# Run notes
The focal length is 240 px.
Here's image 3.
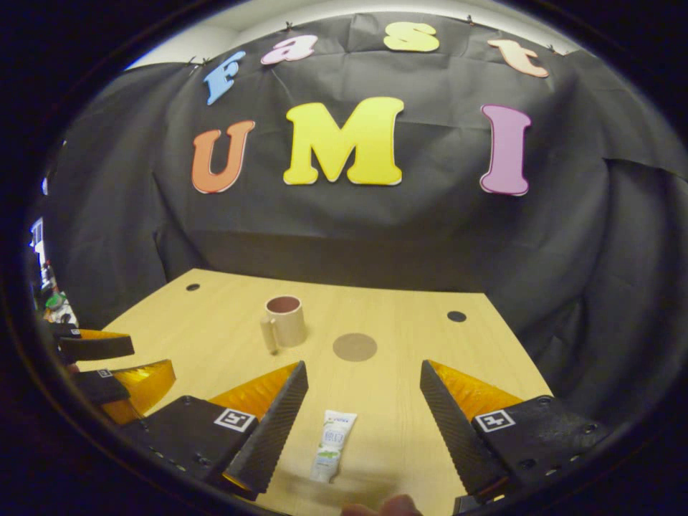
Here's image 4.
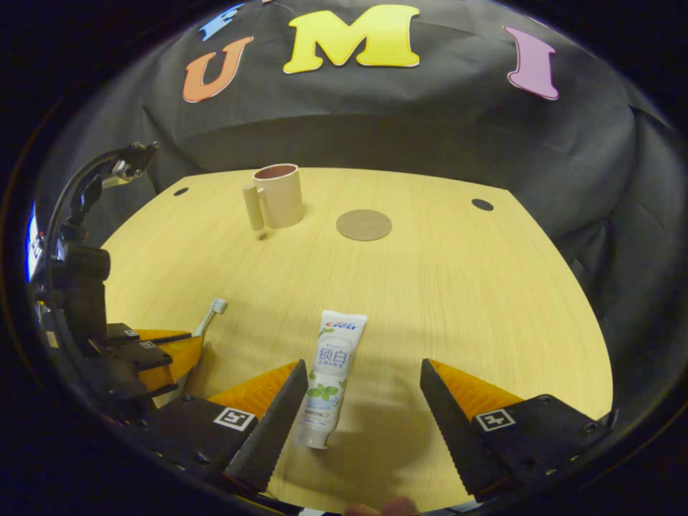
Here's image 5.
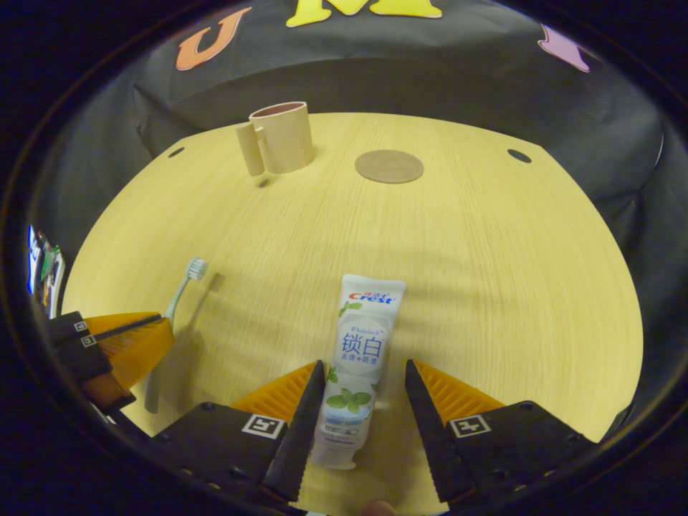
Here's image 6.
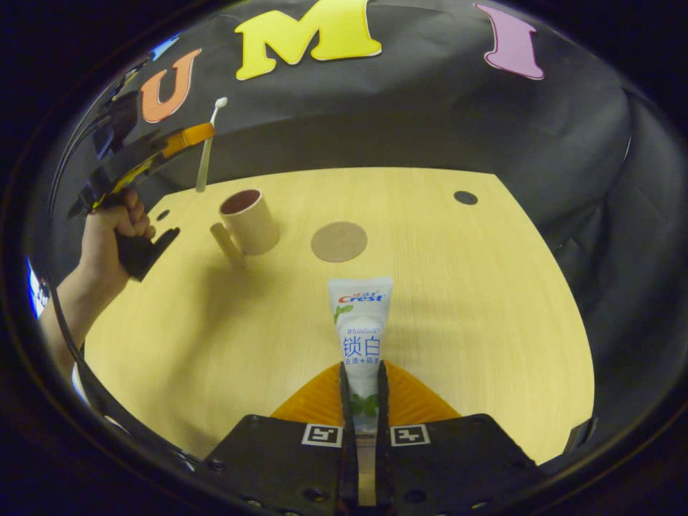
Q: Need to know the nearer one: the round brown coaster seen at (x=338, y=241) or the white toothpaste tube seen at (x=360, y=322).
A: white toothpaste tube
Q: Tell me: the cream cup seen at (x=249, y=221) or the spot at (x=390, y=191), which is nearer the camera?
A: cream cup seen at (x=249, y=221)
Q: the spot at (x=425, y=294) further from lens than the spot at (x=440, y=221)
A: no
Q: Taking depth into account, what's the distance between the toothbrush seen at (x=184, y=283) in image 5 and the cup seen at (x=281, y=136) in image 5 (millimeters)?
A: 219
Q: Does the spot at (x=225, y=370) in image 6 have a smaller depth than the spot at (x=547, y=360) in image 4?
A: no
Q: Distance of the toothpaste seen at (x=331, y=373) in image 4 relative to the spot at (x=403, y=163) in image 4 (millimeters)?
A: 579
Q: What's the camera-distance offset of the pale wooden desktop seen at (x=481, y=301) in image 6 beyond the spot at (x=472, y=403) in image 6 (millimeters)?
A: 89
